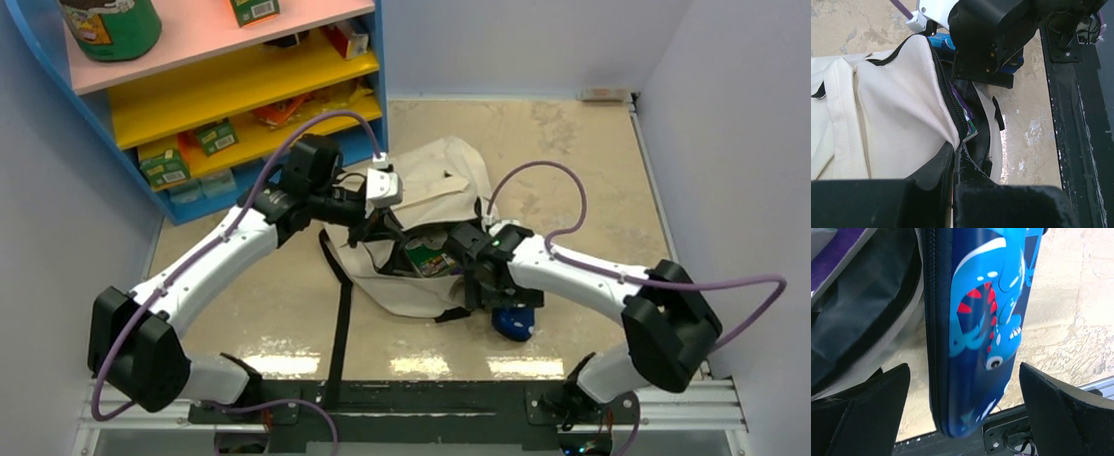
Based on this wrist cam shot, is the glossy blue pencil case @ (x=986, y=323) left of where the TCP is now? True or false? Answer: false
